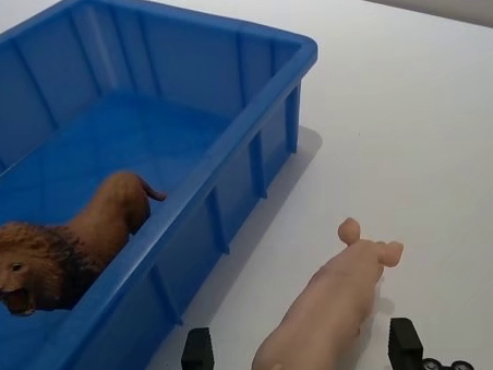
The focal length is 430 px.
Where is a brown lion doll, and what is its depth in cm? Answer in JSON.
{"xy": [39, 266], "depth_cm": 15.2}
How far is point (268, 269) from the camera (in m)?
0.232
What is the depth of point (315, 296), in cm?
16.6
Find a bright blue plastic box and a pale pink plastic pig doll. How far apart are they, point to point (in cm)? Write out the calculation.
Bright blue plastic box: pixel (109, 83), depth ≈ 32.6 cm
Pale pink plastic pig doll: pixel (296, 361), depth ≈ 14.8 cm
Difference in the image plane ≈ 20.9 cm
Depth difference = 32.6 - 14.8 = 17.8 cm
Total distance = sqrt(difference in the image plane^2 + depth difference^2) = sqrt(20.9^2 + 17.8^2) = 27.5 cm
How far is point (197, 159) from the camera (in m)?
0.287
